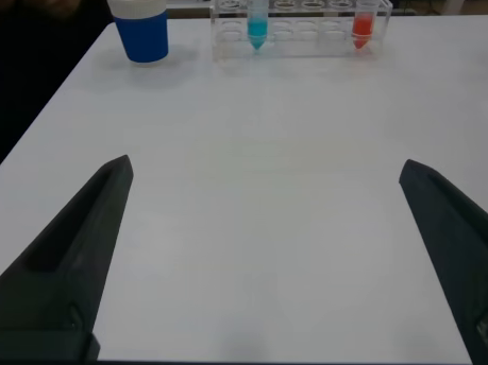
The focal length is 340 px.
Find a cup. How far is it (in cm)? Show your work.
Location: (139, 30)
Edge pixels: (117, 28), (166, 25)
Size in pixels = sqrt((166 - 117)^2 + (28 - 25)^2) = 49 px
Actual size: about 6.3 cm
Distance = focal length * actual size / size in pixels = 340 * 6.3 / 49 = 43.7 cm
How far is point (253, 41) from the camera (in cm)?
48.1
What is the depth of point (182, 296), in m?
0.237
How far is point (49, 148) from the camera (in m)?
0.354
